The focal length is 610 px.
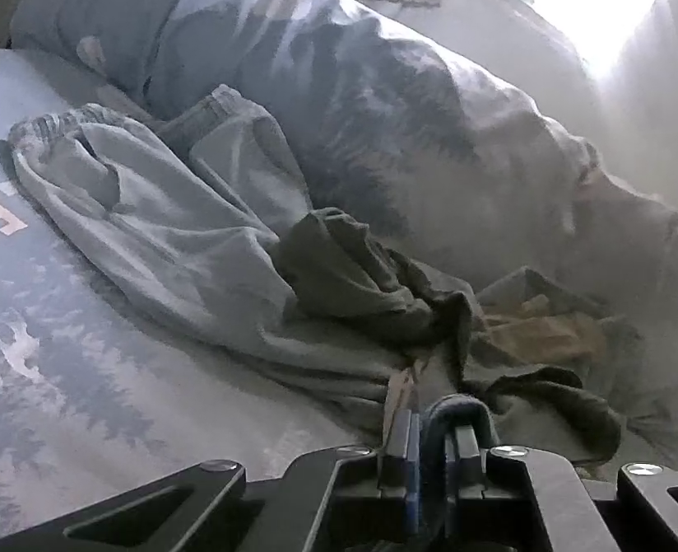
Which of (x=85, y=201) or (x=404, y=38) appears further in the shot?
(x=404, y=38)

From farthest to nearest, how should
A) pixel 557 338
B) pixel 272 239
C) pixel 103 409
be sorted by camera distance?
pixel 557 338 → pixel 272 239 → pixel 103 409

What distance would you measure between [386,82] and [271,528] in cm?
76.2

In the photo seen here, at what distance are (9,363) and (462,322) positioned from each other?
1.251 ft

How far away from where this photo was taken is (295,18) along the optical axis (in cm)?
77.5

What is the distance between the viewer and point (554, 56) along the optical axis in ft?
4.254

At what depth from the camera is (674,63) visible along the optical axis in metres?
1.235

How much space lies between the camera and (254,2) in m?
0.773

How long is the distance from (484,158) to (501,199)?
0.194 ft

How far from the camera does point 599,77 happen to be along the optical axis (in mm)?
1288

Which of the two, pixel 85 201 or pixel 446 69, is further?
pixel 446 69

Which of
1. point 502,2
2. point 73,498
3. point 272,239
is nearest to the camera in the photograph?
point 73,498

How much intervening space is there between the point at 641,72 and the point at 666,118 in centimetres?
12.7

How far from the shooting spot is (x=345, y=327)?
0.535 m

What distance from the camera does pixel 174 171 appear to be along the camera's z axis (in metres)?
0.572

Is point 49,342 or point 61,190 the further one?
point 61,190

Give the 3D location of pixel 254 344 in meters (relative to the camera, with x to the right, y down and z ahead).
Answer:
(-0.065, 0.052, 0.470)

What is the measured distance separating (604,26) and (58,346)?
55.22 inches

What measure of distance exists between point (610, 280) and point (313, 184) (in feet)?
1.408

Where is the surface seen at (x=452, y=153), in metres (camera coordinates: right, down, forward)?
(0.145, -0.158, 0.773)

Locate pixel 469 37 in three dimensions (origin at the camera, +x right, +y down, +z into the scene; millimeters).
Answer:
(288, -552, 1322)

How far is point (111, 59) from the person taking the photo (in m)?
0.769

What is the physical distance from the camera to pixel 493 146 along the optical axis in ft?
2.575
